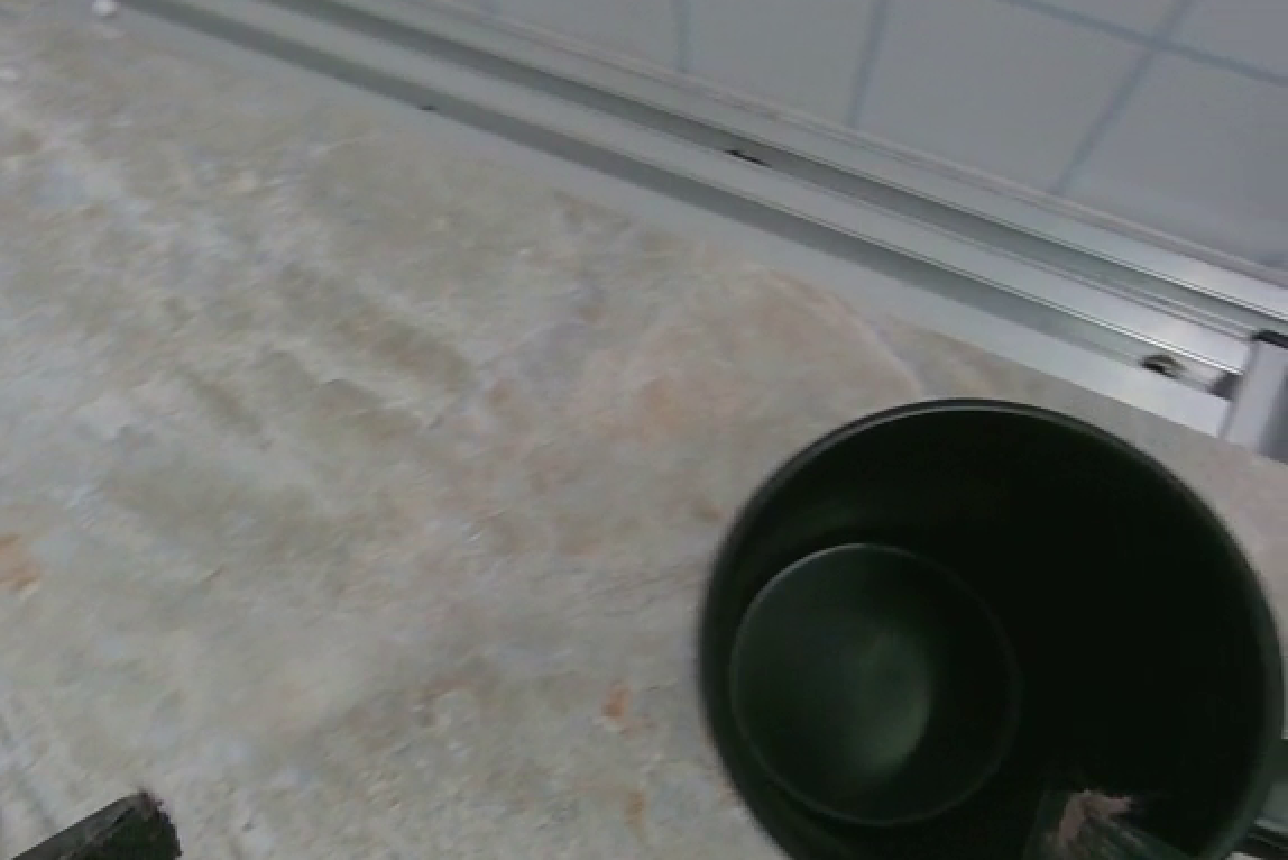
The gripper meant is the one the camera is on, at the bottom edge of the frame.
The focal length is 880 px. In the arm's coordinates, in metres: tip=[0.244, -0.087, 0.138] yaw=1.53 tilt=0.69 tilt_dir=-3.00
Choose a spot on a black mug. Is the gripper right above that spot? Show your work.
Black mug: pixel (1080, 641)
Going straight down, the gripper lands at: (674, 776)
Offset right in the image: about 0.087 m
Offset up in the image: about 0.029 m
Image right, in the arm's axes = (cos(yaw), sin(yaw)) = (cos(1.53), sin(1.53)) = (0.041, 0.999)
Image up, in the arm's axes = (-sin(yaw), cos(yaw)) = (-0.999, 0.041)
Move = offset right * image right + offset up * image up = 0.087 * (0.041, 0.999) + 0.029 * (-0.999, 0.041) = (-0.025, 0.088) m
Goal = tip + move = (0.244, -0.087) + (-0.025, 0.088) = (0.219, 0.001) m
Distance to move = sqrt((-0.025)^2 + 0.088^2) = 0.091 m
Lined up (within 0.02 m)? 0.091 >= 0.02, so no
